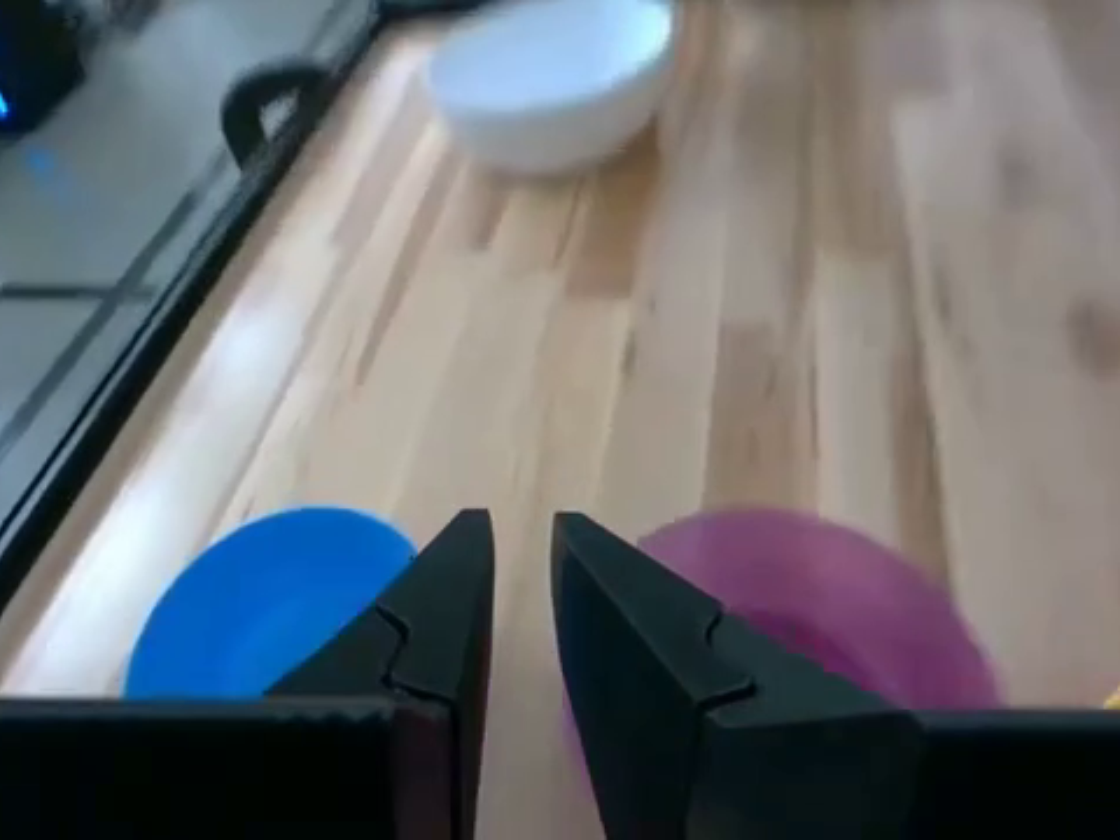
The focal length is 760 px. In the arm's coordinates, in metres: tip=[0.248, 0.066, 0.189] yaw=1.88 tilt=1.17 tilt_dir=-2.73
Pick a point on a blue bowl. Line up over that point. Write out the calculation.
Blue bowl: pixel (276, 586)
Spot straight below the gripper: below the image
Offset right in the image ≈ -0.133 m
Offset up in the image ≈ 0.128 m
Image right, in the arm's axes = (cos(yaw), sin(yaw)) = (cos(1.88), sin(1.88)) = (-0.304, 0.953)
Image up, in the arm's axes = (-sin(yaw), cos(yaw)) = (-0.953, -0.304)
Move = offset right × image right + offset up × image up = -0.133 × (-0.304, 0.953) + 0.128 × (-0.953, -0.304) = (-0.082, -0.166) m
Target = tip + move = (0.248, 0.066) + (-0.082, -0.166) = (0.166, -0.100) m
Distance to move = √((-0.082)² + (-0.166)²) = 0.185 m
Lined up before the move (within 0.02 m)? 0.185 ≥ 0.02, so no
